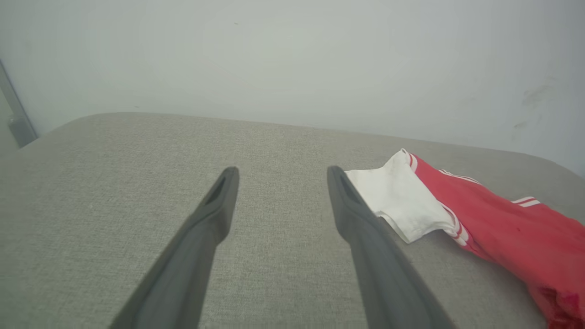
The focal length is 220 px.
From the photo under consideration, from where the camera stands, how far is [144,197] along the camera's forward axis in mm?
242

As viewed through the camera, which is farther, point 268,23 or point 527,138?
point 527,138

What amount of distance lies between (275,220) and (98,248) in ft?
0.526

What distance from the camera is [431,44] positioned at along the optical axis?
1.750 feet

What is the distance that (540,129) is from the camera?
671mm

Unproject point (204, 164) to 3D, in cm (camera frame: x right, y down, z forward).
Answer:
(-11.5, 0.9, 30.2)

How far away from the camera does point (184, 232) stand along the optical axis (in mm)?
69

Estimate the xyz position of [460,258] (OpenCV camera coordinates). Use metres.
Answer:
(0.174, 0.104, 0.223)

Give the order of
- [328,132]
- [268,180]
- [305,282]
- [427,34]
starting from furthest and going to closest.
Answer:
[427,34], [328,132], [268,180], [305,282]

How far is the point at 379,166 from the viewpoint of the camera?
34.9cm

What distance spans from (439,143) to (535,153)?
57.3 cm

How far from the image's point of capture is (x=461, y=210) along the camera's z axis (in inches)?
9.12

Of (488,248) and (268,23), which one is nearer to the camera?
(488,248)

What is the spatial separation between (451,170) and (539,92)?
1.804 feet

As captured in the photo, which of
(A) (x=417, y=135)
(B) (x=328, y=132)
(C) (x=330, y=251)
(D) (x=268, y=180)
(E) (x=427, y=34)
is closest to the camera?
(C) (x=330, y=251)

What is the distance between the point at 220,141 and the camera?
0.363 metres

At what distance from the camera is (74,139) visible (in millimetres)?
330

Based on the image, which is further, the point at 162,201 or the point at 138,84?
the point at 138,84

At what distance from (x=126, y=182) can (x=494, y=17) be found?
80.8 cm

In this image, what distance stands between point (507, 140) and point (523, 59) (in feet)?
0.851

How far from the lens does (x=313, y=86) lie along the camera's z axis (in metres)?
0.579

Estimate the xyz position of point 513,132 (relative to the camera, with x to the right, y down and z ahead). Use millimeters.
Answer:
(702, -80, 674)

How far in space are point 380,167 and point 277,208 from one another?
0.615 ft
